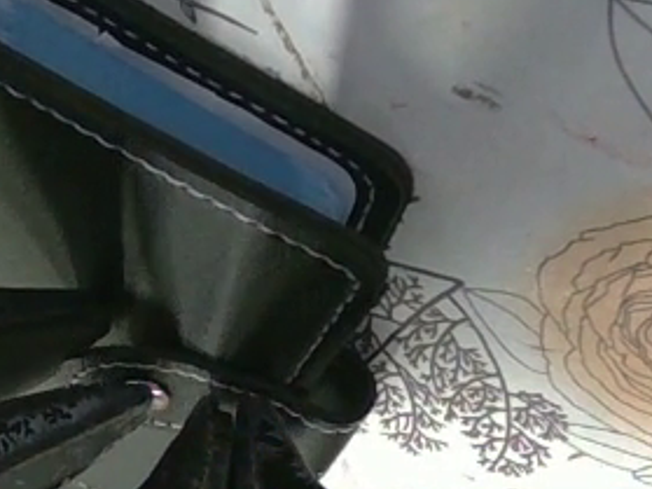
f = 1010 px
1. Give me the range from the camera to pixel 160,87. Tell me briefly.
The picture puts pixel 160,87 at a depth of 12.3 centimetres.
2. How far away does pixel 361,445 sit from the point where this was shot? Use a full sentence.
In this image, the depth of pixel 361,445 is roughly 16.8 centimetres.
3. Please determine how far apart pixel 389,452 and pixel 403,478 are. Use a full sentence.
Taking depth into account, pixel 389,452 and pixel 403,478 are 0.7 centimetres apart.
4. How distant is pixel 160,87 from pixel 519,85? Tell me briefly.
The 3D distance between pixel 519,85 and pixel 160,87 comes to 4.3 centimetres.
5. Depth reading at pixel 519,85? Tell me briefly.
The z-distance from the camera to pixel 519,85 is 10.6 centimetres.
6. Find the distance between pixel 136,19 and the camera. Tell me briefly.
The scene depth at pixel 136,19 is 12.1 centimetres.
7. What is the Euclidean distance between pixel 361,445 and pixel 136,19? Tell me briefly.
Pixel 361,445 and pixel 136,19 are 8.2 centimetres apart.
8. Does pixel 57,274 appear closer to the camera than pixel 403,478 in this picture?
yes
